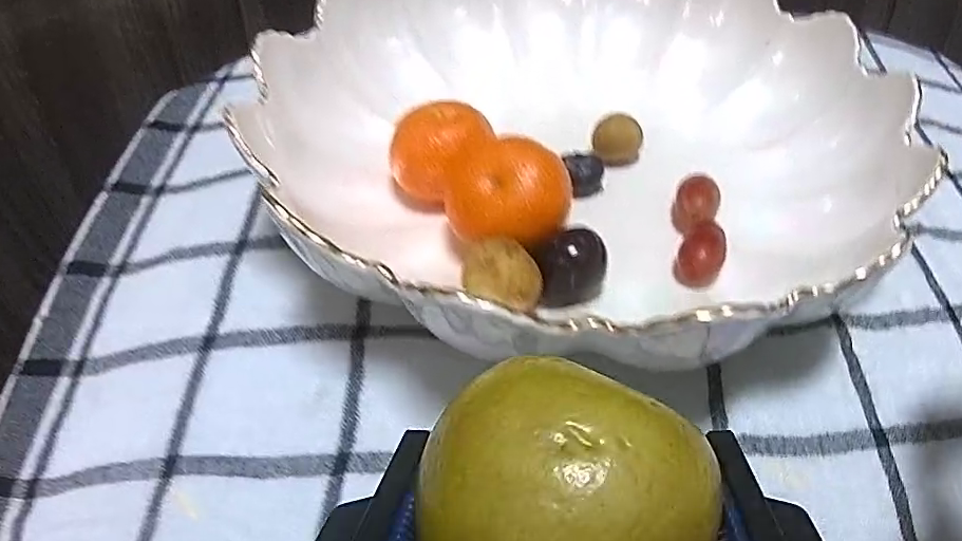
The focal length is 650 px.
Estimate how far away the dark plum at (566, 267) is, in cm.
22.0
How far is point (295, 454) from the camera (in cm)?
19.0
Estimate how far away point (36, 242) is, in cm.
39.8
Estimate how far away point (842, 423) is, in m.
0.206
